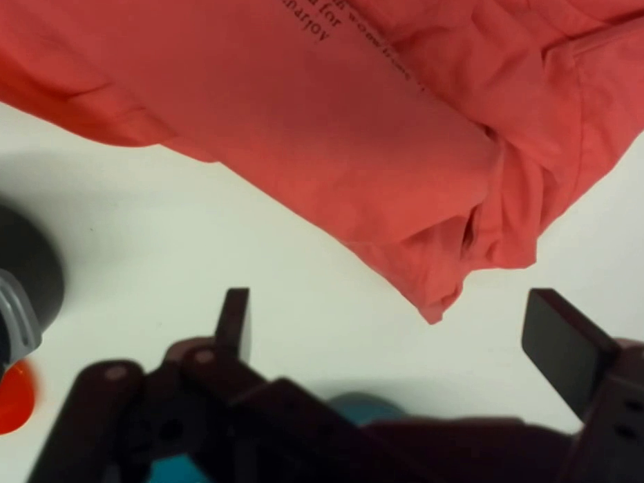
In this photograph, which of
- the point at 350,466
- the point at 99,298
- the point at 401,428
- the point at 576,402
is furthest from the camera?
the point at 99,298

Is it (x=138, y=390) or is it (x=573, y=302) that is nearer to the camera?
(x=138, y=390)

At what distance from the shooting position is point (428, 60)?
0.874 feet

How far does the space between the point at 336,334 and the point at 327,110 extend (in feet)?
0.575

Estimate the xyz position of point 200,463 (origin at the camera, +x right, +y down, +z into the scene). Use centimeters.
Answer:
(-2.7, 5.0, 11.2)

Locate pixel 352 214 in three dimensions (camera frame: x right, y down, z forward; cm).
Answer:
(1.6, -1.5, 28.5)

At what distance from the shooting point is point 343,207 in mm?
285

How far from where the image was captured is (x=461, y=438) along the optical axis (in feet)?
0.308

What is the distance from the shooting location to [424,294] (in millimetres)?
320

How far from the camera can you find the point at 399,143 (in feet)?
0.895

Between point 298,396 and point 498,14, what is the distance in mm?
232

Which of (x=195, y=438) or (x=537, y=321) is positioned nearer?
(x=195, y=438)

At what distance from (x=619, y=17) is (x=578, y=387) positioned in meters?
0.223

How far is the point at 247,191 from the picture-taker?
326 mm

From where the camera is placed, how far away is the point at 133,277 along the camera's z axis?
0.353 m

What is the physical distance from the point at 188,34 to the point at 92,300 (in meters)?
0.209

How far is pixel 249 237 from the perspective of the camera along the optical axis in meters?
0.339
